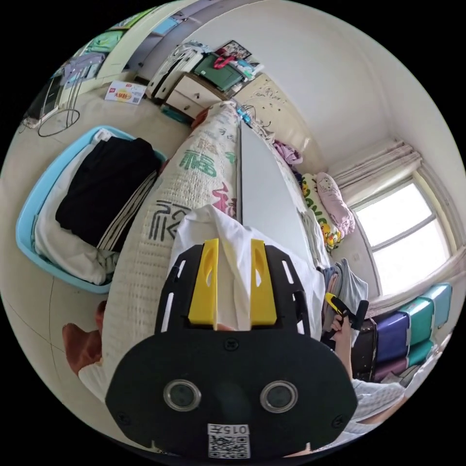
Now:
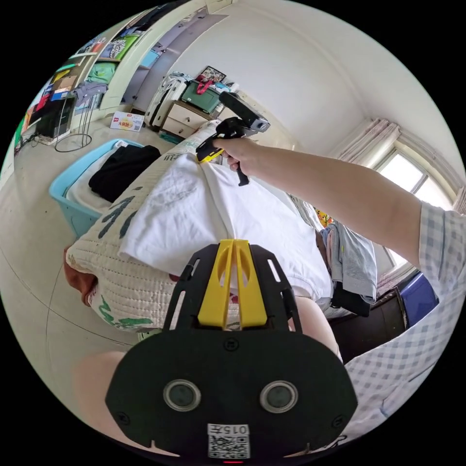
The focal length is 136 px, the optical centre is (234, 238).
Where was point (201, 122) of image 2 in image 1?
[212, 101]
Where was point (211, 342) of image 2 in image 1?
on the gripper
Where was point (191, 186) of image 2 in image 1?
hidden
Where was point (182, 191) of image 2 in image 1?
hidden
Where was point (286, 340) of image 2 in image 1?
on the gripper
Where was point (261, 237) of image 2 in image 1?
hidden
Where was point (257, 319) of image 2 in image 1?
on the gripper
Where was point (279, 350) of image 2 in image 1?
on the gripper
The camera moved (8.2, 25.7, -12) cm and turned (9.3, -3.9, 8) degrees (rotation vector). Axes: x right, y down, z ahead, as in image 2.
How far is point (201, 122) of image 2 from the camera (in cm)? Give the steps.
Same point in image 1: (212, 101)
Lens distortion: too large to triangulate
Estimated depth ≈ 135.1 cm
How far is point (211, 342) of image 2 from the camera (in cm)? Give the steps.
Same point in image 1: it moves with the camera, so can't triangulate
Estimated depth ≈ 4.6 cm
